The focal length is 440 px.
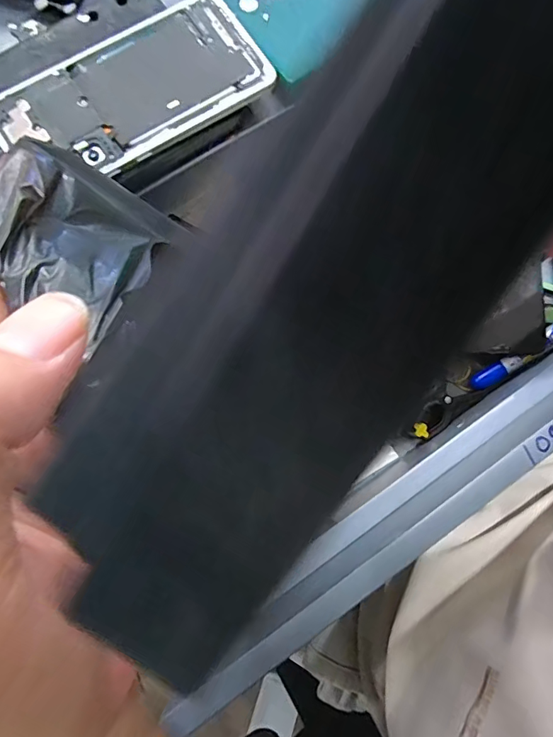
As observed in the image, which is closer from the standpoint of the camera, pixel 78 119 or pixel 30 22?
pixel 78 119

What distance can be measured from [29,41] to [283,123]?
15.8cm

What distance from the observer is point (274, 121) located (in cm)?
29.1

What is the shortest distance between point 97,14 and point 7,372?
303 mm

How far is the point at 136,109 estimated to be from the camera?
257mm

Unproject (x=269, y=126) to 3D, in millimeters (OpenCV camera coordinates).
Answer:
(-4, -155, 292)

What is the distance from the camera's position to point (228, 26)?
272 mm

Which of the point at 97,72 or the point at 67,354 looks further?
the point at 97,72

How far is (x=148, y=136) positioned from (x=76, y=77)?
5.6 centimetres

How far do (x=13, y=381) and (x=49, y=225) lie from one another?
0.089m

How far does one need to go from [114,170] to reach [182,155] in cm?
4.1

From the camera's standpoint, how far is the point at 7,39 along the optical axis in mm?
286

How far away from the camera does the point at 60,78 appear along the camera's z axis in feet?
0.866

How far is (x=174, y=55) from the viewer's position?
265 mm

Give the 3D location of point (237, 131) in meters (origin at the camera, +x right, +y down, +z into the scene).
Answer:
(-0.023, -0.145, 0.281)

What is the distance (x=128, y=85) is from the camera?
260mm

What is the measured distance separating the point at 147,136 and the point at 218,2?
0.099m

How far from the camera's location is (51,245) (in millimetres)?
141

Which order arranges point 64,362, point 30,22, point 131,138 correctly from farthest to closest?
point 30,22
point 131,138
point 64,362

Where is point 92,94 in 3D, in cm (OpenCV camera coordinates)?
(-10.2, -15.3, 26.0)

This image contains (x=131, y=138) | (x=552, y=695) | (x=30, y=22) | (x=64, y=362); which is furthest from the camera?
(x=30, y=22)

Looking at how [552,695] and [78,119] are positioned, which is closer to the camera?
[552,695]

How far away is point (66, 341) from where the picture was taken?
0.089 metres
